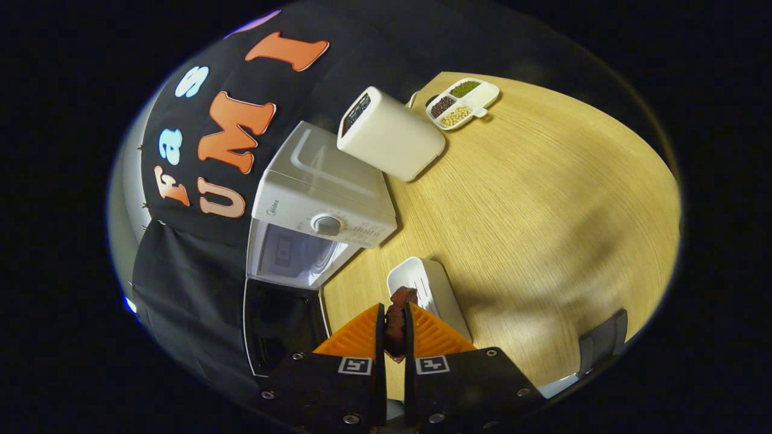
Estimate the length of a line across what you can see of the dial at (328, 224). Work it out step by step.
Real size: about 4.8 cm
Endpoints: (310, 222), (341, 227)
Size in the image = sqrt((341 - 310)^2 + (227 - 222)^2) = 31 px
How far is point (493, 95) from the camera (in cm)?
23.4
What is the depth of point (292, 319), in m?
0.433
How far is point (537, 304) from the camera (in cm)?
14.9
